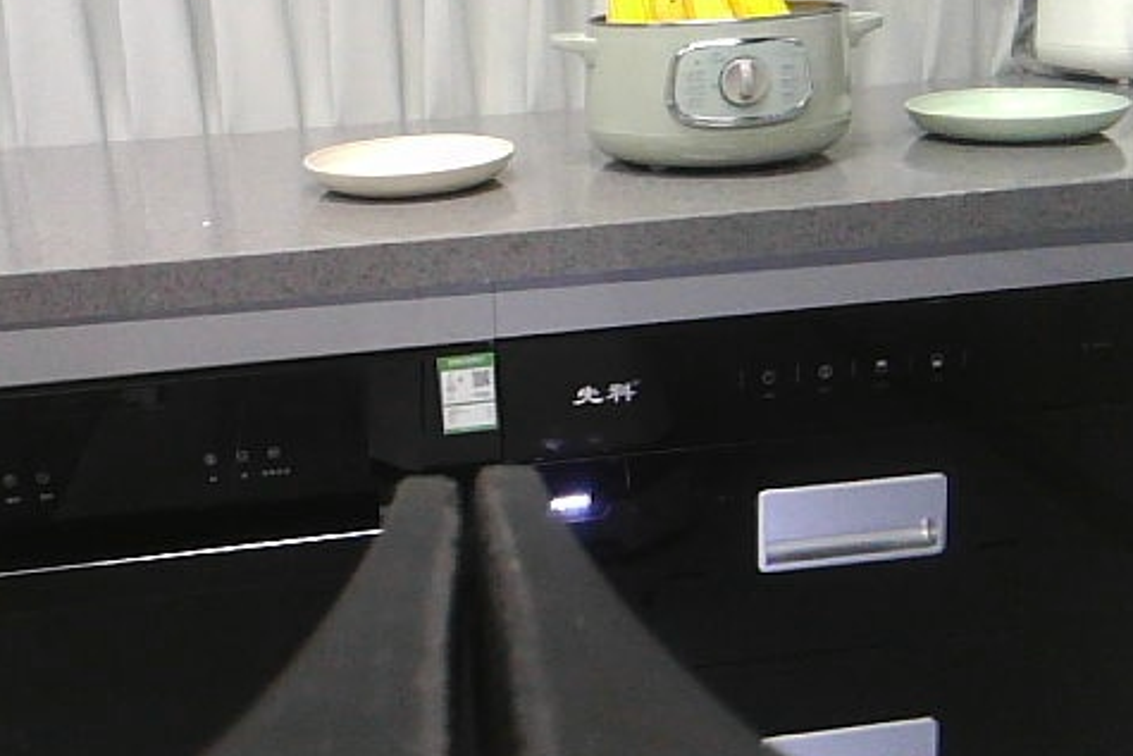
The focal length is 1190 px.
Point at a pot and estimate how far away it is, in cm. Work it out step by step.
Position in the image: (692, 91)
Endpoints: (716, 22), (728, 164)
Apparent size = √((728 − 716)² + (164 − 22)²) = 143 px
Actual size ≈ 12.0 cm
Depth = focal length × actual size ÷ apparent size = 1190 × 12.0 ÷ 143 = 99.9 cm
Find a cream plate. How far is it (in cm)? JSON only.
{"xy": [1005, 120], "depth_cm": 106.5}
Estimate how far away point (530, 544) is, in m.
0.10
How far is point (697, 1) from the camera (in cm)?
115.7
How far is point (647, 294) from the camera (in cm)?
92.9
